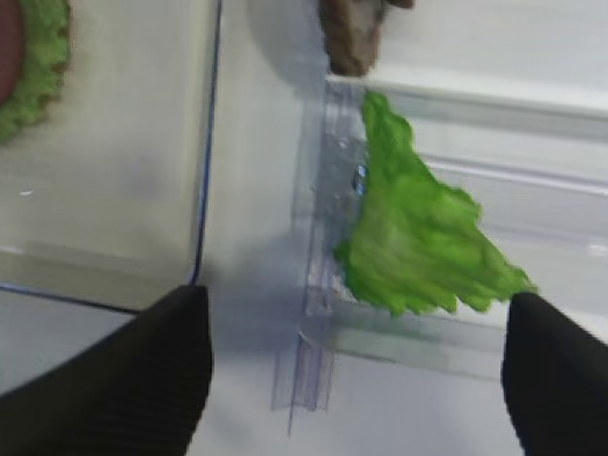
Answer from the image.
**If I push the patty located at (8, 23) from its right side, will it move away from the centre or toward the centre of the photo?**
away from the centre

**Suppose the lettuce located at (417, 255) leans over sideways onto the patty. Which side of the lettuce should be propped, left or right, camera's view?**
left

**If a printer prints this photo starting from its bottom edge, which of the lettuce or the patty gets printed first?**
the lettuce

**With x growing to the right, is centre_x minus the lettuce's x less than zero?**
yes

